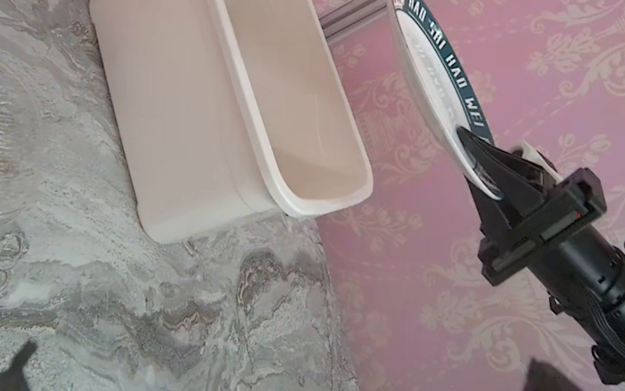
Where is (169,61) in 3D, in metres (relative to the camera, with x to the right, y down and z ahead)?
(-0.139, -0.122, 0.465)

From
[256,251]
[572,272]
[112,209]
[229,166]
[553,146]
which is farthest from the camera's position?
[553,146]

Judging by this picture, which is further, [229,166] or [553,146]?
[553,146]

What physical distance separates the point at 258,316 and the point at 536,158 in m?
0.361

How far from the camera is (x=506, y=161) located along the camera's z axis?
0.414 m

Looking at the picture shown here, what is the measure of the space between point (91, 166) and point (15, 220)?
95 millimetres

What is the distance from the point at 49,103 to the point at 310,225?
1.507ft

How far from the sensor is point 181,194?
47.9 centimetres

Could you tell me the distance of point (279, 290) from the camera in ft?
2.291

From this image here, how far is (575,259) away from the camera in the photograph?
39.4 centimetres

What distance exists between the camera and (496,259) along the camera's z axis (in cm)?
41.9

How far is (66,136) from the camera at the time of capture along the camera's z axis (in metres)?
0.462

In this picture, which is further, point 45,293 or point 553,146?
point 553,146

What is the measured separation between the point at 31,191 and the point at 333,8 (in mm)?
611

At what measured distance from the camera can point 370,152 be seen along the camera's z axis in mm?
876

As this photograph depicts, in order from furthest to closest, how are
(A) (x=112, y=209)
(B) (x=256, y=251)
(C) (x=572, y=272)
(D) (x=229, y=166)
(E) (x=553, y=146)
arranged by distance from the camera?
(E) (x=553, y=146), (B) (x=256, y=251), (A) (x=112, y=209), (D) (x=229, y=166), (C) (x=572, y=272)

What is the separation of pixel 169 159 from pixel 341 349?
0.435 metres

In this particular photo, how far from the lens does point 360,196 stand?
0.558 meters

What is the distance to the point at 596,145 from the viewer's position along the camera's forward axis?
724 millimetres

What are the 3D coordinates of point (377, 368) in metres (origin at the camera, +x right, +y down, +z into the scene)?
(0.098, 0.244, 0.859)

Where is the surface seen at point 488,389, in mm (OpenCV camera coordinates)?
(242, 246, 786)

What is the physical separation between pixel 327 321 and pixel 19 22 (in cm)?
55.2

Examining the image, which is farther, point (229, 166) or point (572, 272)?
point (229, 166)
